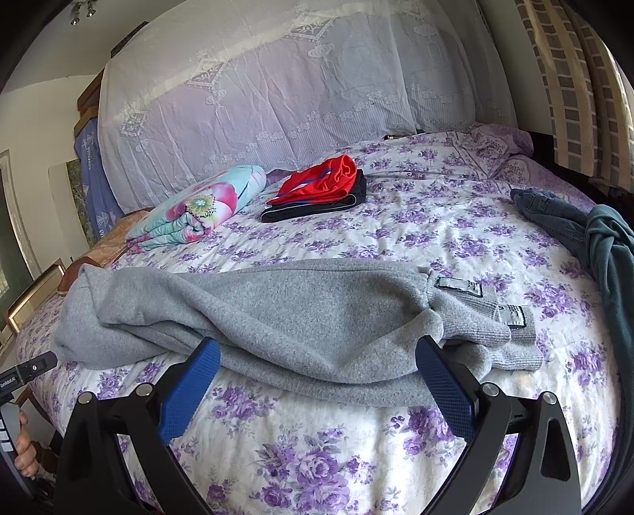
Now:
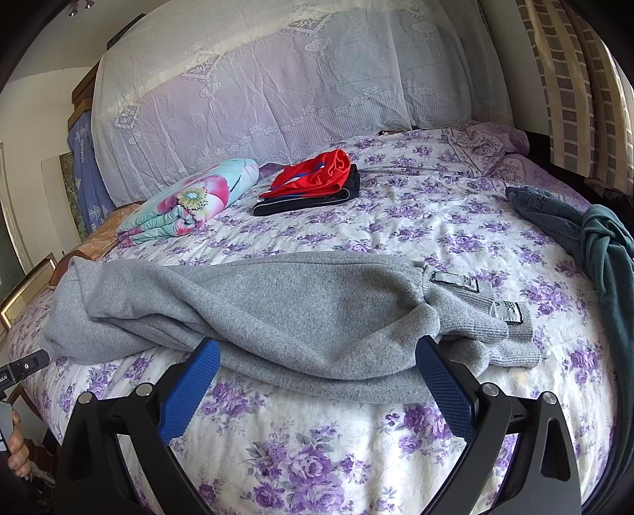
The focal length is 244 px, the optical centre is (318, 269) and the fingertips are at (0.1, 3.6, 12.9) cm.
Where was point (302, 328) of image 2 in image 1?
[311, 334]
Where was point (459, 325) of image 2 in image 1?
[463, 330]
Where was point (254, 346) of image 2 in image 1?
[264, 352]
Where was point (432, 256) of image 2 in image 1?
[438, 261]
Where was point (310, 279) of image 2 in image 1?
[318, 286]
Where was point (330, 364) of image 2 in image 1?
[337, 368]
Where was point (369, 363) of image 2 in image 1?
[375, 368]
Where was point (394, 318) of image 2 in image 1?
[399, 324]
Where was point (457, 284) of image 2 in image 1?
[461, 289]
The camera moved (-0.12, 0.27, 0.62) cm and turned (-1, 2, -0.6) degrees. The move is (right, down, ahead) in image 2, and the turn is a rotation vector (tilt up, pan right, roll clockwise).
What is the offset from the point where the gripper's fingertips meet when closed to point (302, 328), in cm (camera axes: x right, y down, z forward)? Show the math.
Same point in image 1: (311, 334)
Lens distortion: small
Without the rotation = (311, 334) rotated by (1, -2, 0.6) degrees = (302, 329)
Shift in y = 329 - 328 = 1 px, too small to triangulate
Depth by eye: about 21.2 cm
Right of the camera = (x - centre x) * depth / focal length = (302 - 318) * 21.2 / 244 = -1.4 cm
Down from the camera = (y - centre y) * depth / focal length = (328 - 269) * 21.2 / 244 = 5.1 cm
From the fingertips = (right, down, depth) - fingertips = (-1.4, 5.1, 21.2) - (0.1, 3.6, 12.9) = (-1.5, 1.5, 8.3) cm
Is that point where the fingertips would close? no
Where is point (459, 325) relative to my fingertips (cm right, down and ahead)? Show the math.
Same point in image 1: (463, 330)
Lens distortion: too large to triangulate
Depth by eye: about 14.5 cm
Right of the camera: about 9.8 cm
Down from the camera: about 3.8 cm
From the fingertips = (right, down, depth) - fingertips = (9.8, 3.8, 14.5) - (0.1, 3.6, 12.9) = (9.7, 0.2, 1.6) cm
Is that point where the fingertips would close? no
